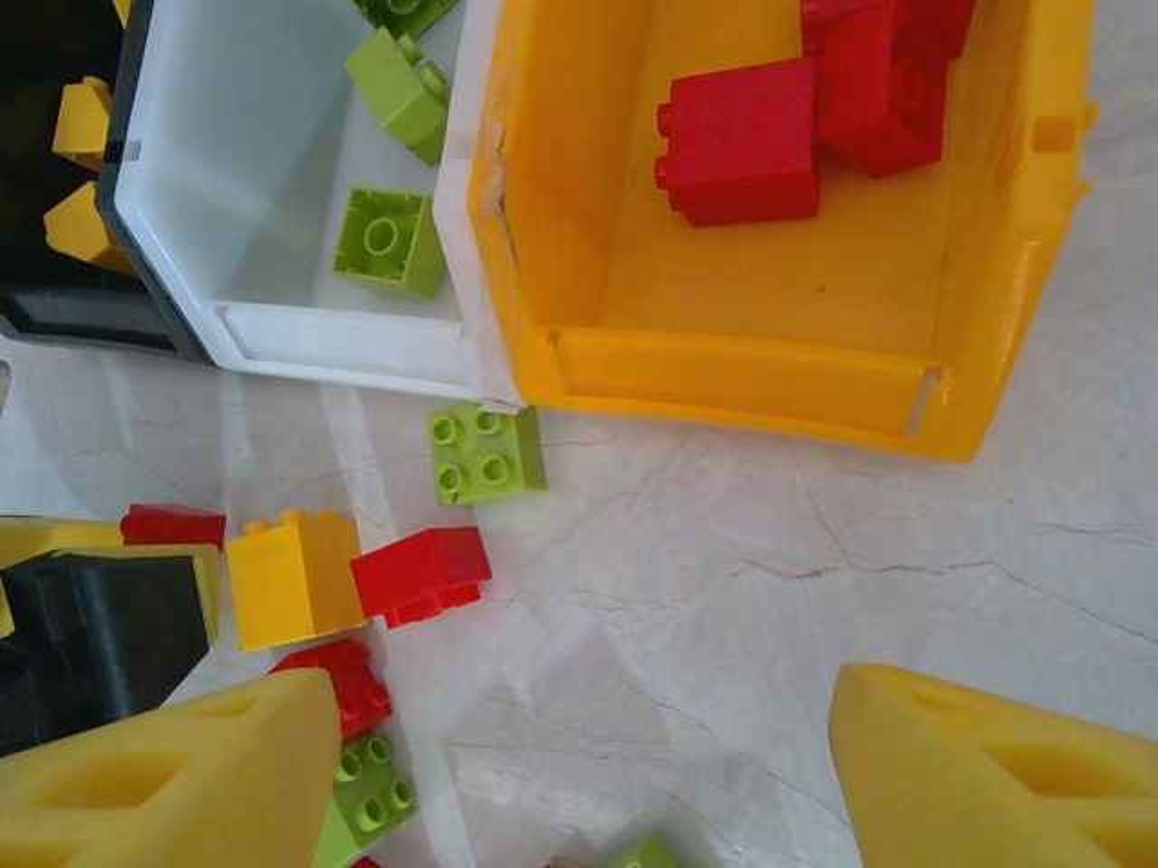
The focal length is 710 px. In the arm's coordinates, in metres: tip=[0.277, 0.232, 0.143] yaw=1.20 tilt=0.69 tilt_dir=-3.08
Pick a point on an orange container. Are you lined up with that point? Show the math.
Orange container: at (724, 369)
Spot straight below the gripper: (722, 613)
Gap right in the picture ~ 0.010 m
Gap up in the picture ~ 0.064 m
Picture right, in the arm's axes = (cos(yaw), sin(yaw)) = (cos(1.20), sin(1.20)) = (0.362, 0.932)
Picture up, in the arm's axes = (-sin(yaw), cos(yaw)) = (-0.932, 0.362)
Move = gap right * picture right + gap up * picture up = 0.010 * (0.362, 0.932) + 0.064 * (-0.932, 0.362) = (-0.056, 0.032) m
Target = tip + move = (0.277, 0.232) + (-0.056, 0.032) = (0.221, 0.264) m
Distance to move = sqrt((-0.056)**2 + 0.032**2) = 0.064 m
Lined up (within 0.02 m)? 0.064 >= 0.02, so no
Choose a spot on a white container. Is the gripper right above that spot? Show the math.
White container: at (272, 179)
Spot straight below the gripper: (722, 613)
Gap right in the picture ~ -0.147 m
Gap up in the picture ~ 0.151 m
Picture right, in the arm's axes = (cos(yaw), sin(yaw)) = (cos(1.20), sin(1.20)) = (0.362, 0.932)
Picture up, in the arm's axes = (-sin(yaw), cos(yaw)) = (-0.932, 0.362)
Move = gap right * picture right + gap up * picture up = -0.147 * (0.362, 0.932) + 0.151 * (-0.932, 0.362) = (-0.194, -0.082) m
Target = tip + move = (0.277, 0.232) + (-0.194, -0.082) = (0.083, 0.150) m
Distance to move = sqrt((-0.194)**2 + (-0.082)**2) = 0.211 m
Lined up (within 0.02 m)? 0.211 >= 0.02, so no
